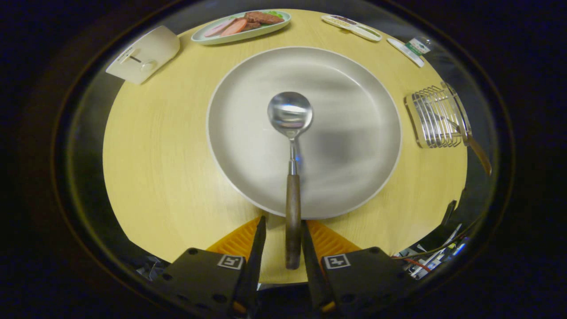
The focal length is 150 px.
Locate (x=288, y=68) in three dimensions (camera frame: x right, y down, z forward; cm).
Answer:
(0.3, -13.8, 14.1)

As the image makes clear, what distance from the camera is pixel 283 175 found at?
0.147 meters

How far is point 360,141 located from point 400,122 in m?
0.061

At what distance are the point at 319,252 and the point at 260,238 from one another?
5.2 centimetres

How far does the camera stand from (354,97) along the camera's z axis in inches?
5.82

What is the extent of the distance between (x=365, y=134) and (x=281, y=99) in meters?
0.105

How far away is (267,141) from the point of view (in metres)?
0.148

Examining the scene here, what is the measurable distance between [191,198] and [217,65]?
223 mm

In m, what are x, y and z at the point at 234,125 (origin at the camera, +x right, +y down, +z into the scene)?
(-0.055, -0.048, 0.141)

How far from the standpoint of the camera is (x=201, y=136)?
152mm

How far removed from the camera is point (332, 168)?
150 millimetres

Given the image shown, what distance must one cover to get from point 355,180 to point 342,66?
16.3 cm

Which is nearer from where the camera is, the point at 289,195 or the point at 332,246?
the point at 332,246

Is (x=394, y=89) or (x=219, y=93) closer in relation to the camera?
(x=219, y=93)

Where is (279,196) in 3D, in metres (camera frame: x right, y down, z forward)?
(-0.007, 0.035, 0.139)

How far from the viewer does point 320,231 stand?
11.1 centimetres

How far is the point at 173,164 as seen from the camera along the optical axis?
0.502 ft

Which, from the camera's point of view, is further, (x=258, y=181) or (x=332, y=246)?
(x=258, y=181)

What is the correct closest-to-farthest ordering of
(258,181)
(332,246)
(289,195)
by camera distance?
(332,246)
(289,195)
(258,181)

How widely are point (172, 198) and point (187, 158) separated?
7.4 centimetres

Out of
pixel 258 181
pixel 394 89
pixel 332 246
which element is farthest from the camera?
pixel 394 89

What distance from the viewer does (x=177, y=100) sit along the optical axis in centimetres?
14.9

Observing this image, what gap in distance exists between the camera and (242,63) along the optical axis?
11.8 cm
